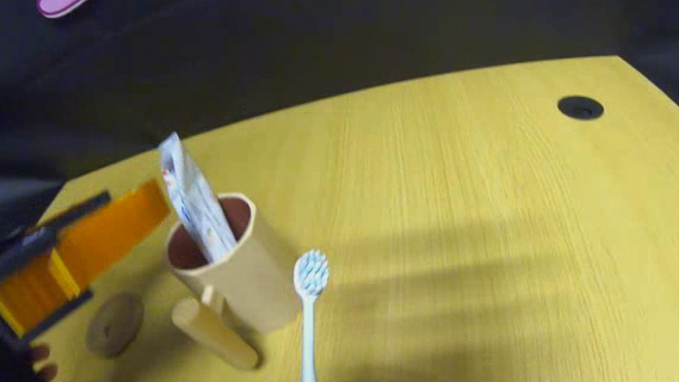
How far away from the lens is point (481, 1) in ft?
1.291

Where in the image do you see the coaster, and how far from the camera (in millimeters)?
(115, 324), 358 millimeters

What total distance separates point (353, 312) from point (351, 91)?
0.365 meters

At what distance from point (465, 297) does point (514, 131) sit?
0.224m

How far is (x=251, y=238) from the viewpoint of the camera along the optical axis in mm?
239

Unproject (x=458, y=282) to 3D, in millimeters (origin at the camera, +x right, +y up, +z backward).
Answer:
(94, -78, -280)

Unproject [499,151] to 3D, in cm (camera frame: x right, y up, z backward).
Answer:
(16.6, 5.0, -37.2)

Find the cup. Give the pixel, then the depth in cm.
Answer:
(239, 265), 23.6 cm

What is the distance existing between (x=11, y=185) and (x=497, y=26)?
99.7 centimetres

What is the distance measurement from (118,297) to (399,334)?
335 mm

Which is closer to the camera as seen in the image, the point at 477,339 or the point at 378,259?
the point at 477,339

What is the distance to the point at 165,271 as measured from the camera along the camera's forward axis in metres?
0.398

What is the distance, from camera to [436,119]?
0.441 meters

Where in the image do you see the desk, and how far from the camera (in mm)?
[555, 289], 247 mm

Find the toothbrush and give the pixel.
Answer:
(308, 331)

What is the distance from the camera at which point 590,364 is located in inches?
7.65

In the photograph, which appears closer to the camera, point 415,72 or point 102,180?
point 415,72

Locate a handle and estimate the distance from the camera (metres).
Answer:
(215, 333), 0.216 metres

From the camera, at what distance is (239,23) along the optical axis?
0.419m

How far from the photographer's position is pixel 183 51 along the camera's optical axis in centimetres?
44.7

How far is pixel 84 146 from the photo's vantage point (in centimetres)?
58.6

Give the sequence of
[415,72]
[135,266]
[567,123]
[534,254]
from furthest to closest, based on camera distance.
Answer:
[415,72]
[135,266]
[567,123]
[534,254]
